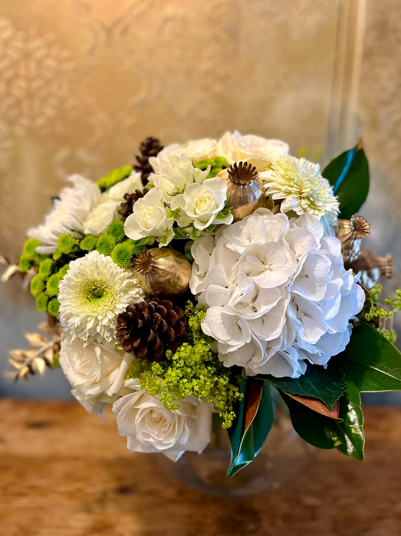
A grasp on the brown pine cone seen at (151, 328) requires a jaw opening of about 1.9 inches.
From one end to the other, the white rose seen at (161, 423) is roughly 2.9 inches.
